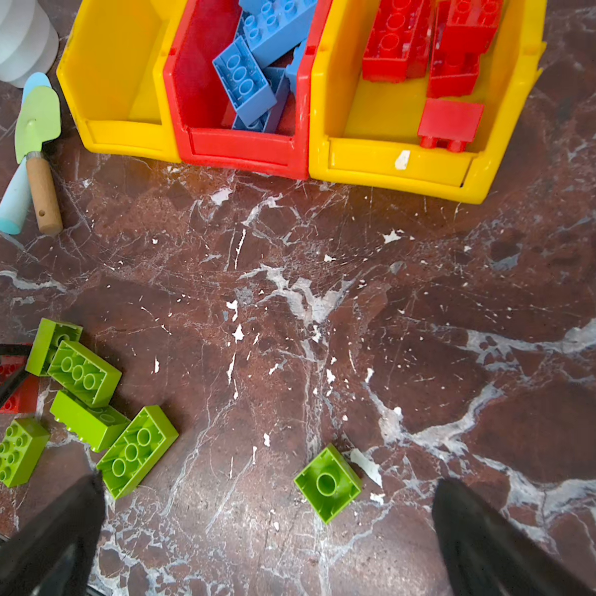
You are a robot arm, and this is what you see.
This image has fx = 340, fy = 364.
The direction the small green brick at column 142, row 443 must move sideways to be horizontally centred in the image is right.
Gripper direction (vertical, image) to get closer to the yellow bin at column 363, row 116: up.
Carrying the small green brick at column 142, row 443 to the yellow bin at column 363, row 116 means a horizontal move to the right in the frame.
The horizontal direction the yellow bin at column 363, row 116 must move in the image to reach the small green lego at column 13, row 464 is left.
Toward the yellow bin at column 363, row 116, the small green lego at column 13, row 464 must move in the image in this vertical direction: up.
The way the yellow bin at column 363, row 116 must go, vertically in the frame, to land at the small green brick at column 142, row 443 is down.
